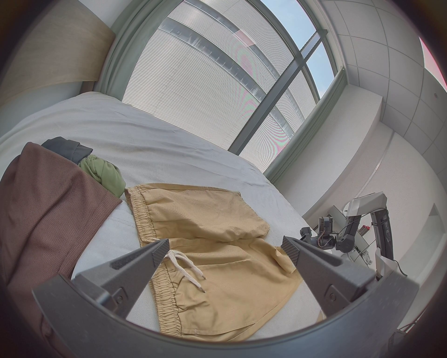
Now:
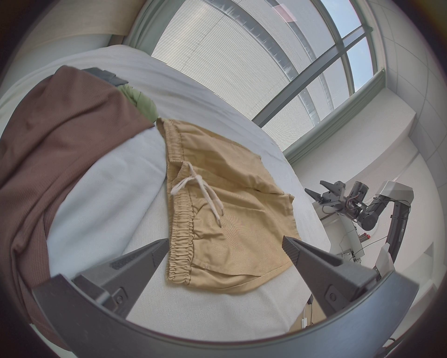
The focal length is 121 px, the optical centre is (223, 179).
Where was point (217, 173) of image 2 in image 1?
[192, 237]
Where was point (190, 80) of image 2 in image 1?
[161, 123]
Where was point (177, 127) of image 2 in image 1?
[145, 198]
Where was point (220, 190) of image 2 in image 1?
[198, 254]
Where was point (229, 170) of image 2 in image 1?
[203, 232]
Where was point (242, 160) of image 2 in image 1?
[220, 205]
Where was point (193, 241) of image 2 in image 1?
[179, 314]
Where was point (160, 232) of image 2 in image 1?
[147, 309]
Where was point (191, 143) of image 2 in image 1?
[160, 216]
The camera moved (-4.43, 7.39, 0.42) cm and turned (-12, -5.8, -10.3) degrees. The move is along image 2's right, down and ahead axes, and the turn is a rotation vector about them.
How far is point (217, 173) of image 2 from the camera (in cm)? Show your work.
Same point in image 1: (192, 237)
Lens distortion: too large to triangulate
Depth ≈ 26.2 cm
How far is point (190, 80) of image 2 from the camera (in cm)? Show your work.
Same point in image 1: (161, 123)
Lens distortion: too large to triangulate
Depth ≈ 68.2 cm
